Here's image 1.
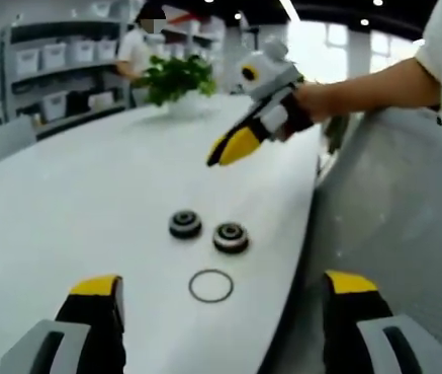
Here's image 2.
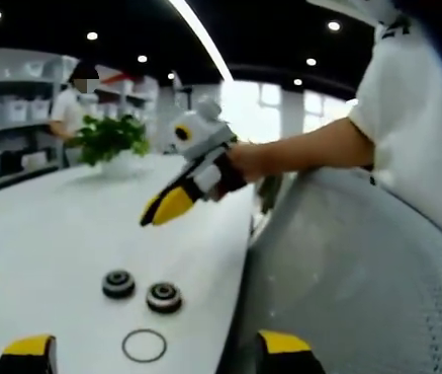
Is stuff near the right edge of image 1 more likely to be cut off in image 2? No.
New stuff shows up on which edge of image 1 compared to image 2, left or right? Left.
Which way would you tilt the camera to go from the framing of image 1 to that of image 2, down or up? Up.
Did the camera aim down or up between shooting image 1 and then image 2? Up.
